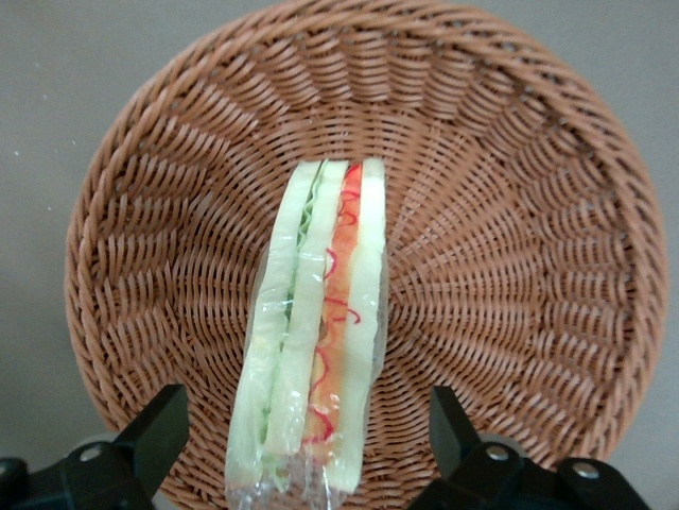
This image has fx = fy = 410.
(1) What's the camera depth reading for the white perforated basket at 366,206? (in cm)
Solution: I can't see the white perforated basket here.
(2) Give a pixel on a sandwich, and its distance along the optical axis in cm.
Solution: 318,352, 15.2 cm
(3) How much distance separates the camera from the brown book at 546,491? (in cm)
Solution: I can't spot any brown book.
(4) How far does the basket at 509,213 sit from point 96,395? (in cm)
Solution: 24.6 cm
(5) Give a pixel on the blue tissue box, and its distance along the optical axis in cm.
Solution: This image doesn't seem to have a blue tissue box in it.
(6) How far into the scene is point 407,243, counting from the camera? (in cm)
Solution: 23.4 cm
